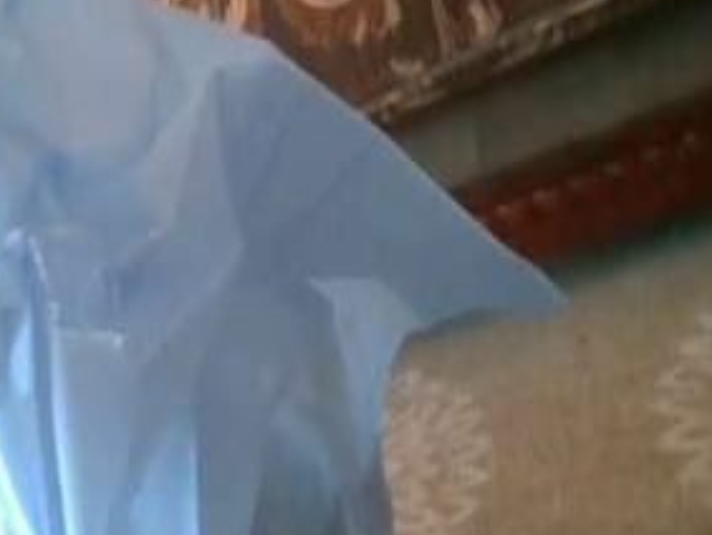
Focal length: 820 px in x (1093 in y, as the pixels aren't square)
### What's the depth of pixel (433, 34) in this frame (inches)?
34.4

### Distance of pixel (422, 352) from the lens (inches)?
42.6

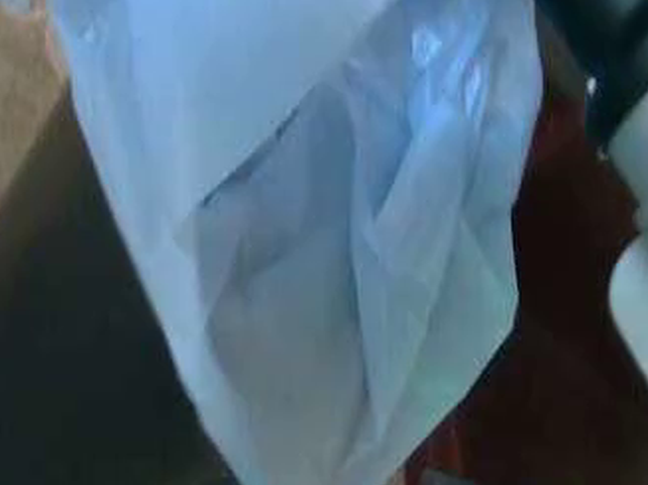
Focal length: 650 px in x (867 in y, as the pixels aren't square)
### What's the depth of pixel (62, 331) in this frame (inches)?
13.1

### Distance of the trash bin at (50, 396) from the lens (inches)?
13.7

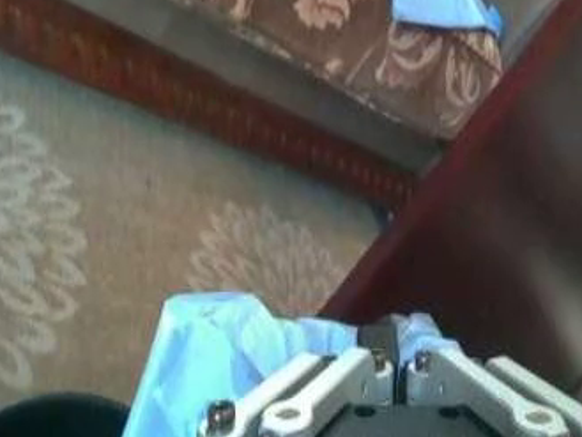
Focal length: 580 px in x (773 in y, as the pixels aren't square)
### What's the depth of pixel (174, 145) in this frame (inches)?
41.8

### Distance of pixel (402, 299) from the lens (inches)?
29.9

